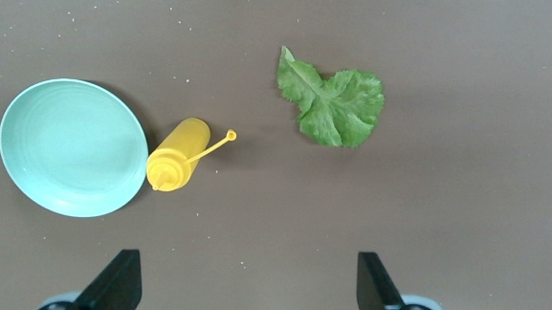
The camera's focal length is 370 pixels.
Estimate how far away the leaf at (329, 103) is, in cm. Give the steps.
Actual size ≈ 14.3 cm
Edge pixels: (280, 88), (377, 118)
Size in the image = √((377 - 280)² + (118 - 88)²) = 102 px
Depth = focal length · actual size / size in the image = 370 · 14.3 / 102 = 51.9 cm
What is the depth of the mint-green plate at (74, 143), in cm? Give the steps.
Actual size ≈ 19.6 cm
Edge pixels: (0, 148), (146, 148)
Size in the image = 146 - 0 = 146 px
Depth = focal length · actual size / size in the image = 370 · 19.6 / 146 = 49.7 cm
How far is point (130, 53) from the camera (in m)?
0.493
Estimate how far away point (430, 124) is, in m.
0.531
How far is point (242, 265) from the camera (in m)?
0.584
